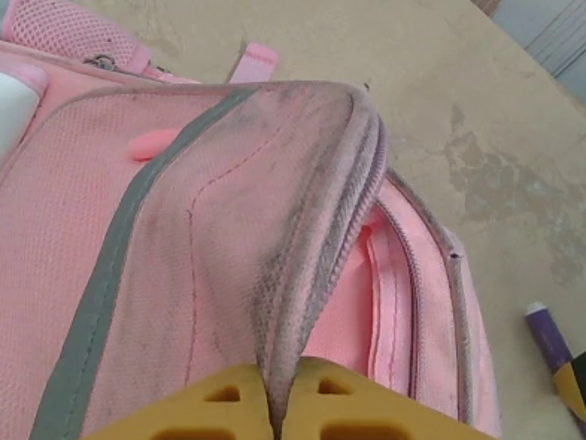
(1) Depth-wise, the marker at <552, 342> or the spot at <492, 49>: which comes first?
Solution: the marker at <552, 342>
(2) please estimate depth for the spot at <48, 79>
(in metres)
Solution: 0.25m
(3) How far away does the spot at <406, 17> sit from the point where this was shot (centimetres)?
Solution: 55cm
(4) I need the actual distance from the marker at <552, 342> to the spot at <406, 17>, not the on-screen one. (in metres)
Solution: 0.32m
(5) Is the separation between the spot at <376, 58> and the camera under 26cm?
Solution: no
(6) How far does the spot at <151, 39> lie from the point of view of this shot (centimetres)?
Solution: 41cm
